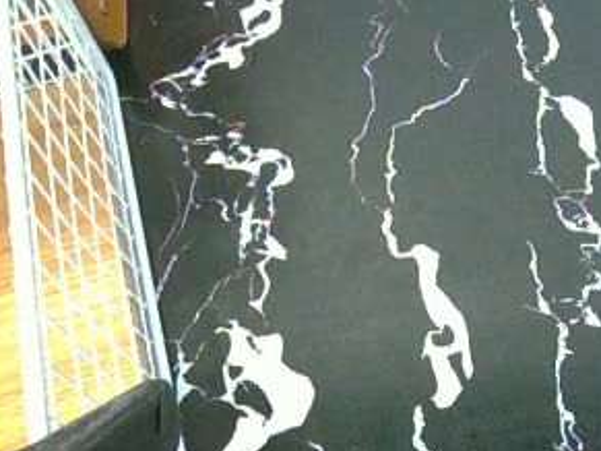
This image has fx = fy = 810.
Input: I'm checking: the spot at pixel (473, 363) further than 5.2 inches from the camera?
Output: Yes
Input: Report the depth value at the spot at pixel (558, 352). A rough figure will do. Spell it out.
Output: Eight inches
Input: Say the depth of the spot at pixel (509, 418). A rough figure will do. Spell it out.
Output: Eight inches
